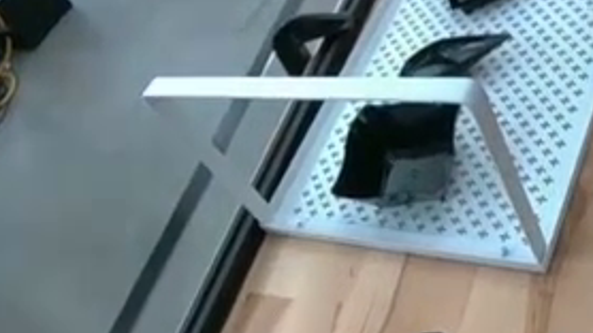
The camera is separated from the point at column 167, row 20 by nine feet.
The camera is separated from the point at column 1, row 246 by eight feet.
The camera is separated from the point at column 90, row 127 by nine feet.
